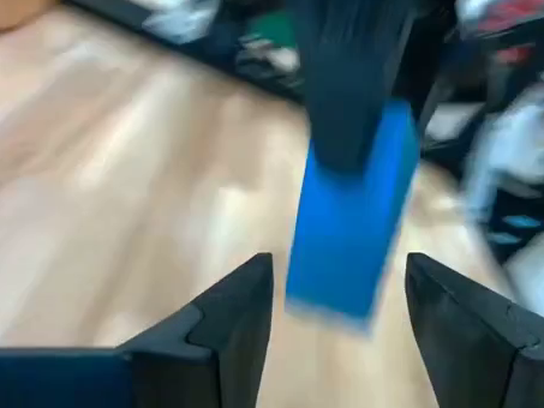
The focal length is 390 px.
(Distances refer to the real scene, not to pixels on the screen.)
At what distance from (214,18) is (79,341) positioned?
398 mm

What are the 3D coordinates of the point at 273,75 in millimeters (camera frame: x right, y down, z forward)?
(3, -168, 508)

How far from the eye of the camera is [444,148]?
550 millimetres

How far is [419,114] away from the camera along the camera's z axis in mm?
132

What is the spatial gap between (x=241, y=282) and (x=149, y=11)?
51.4cm

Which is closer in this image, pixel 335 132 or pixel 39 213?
pixel 335 132

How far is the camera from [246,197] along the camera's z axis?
1.131 ft

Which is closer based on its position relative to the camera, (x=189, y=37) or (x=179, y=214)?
(x=179, y=214)

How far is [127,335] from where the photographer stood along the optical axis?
219 mm

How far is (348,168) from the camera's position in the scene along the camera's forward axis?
0.103 m

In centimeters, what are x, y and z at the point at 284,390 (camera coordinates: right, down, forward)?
(0.8, 11.0, 22.9)

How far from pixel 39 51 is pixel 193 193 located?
20.6cm

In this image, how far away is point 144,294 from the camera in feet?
0.788

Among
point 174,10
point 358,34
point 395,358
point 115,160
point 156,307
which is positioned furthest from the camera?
point 174,10

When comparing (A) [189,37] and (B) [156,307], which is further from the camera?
(A) [189,37]

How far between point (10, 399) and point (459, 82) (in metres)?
0.157

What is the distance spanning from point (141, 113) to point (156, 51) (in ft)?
0.465

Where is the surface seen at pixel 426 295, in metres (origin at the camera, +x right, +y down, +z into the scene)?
(0.036, 0.021, 0.087)

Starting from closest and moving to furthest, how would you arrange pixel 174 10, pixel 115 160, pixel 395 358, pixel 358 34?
pixel 358 34
pixel 395 358
pixel 115 160
pixel 174 10

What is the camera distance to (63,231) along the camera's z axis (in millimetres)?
251

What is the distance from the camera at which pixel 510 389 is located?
58 millimetres

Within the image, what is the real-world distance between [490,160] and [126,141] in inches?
17.82

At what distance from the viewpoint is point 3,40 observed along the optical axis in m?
0.364
